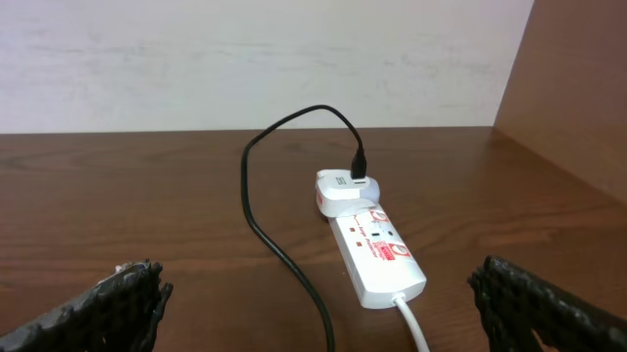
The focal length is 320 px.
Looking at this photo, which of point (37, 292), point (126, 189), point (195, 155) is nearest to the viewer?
point (37, 292)

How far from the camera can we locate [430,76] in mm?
633

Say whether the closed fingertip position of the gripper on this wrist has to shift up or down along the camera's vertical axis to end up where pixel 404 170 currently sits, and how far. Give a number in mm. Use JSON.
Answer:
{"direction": "up", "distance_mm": 41}

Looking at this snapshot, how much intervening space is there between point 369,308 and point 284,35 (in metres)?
0.45

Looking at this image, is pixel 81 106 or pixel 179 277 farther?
pixel 81 106

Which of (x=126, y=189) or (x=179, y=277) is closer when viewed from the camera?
(x=179, y=277)

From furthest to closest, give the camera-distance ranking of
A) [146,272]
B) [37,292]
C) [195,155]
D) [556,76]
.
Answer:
[556,76], [195,155], [37,292], [146,272]

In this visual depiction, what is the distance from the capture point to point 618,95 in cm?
47.6

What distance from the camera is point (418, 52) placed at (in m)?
0.60

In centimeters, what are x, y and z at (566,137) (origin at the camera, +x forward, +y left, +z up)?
(55.0, -44.7, 6.5)

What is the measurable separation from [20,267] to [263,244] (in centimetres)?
22.7

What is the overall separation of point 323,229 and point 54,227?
29.8cm

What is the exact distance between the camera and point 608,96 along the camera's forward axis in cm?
48.7

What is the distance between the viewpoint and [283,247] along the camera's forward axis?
1.118 ft

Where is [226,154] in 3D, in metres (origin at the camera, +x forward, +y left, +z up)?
(0.520, 0.137, 0.034)

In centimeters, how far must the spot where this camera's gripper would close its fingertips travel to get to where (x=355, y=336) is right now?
19.3

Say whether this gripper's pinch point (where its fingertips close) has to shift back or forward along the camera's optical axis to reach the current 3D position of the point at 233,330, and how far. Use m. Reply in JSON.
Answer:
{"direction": "forward", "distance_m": 0.160}

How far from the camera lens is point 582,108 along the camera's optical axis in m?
0.52

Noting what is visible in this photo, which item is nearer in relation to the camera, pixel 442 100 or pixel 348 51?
pixel 348 51

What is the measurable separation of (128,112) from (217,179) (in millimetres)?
236

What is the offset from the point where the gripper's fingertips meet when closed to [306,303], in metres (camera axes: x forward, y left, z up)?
(0.187, 0.004, -0.080)

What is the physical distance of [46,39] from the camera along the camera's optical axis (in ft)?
1.54

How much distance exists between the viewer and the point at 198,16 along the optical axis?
1.637 feet

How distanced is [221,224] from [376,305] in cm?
19.3

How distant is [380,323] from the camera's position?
26.9 centimetres

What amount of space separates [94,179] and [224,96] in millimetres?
246

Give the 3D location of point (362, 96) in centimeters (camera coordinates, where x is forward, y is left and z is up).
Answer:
(62.1, -10.2, 15.3)
